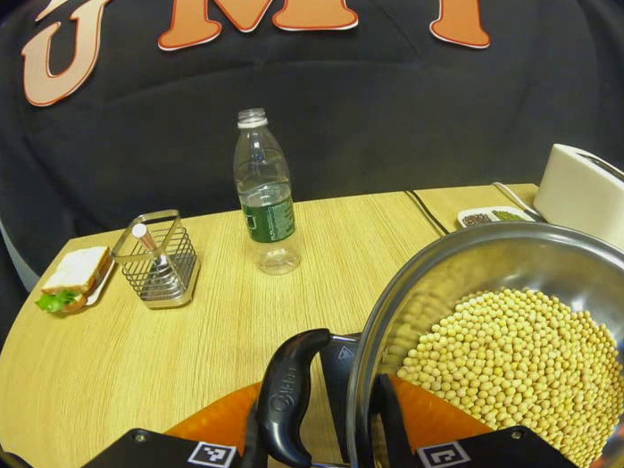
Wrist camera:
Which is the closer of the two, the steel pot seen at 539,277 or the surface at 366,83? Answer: the steel pot seen at 539,277
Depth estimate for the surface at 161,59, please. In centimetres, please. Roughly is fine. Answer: 33 centimetres
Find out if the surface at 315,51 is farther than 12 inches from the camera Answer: yes
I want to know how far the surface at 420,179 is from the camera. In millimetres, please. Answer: 551 millimetres
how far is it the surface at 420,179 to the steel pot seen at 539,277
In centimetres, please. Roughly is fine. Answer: 41 centimetres
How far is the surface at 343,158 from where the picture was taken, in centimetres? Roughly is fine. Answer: 51 centimetres
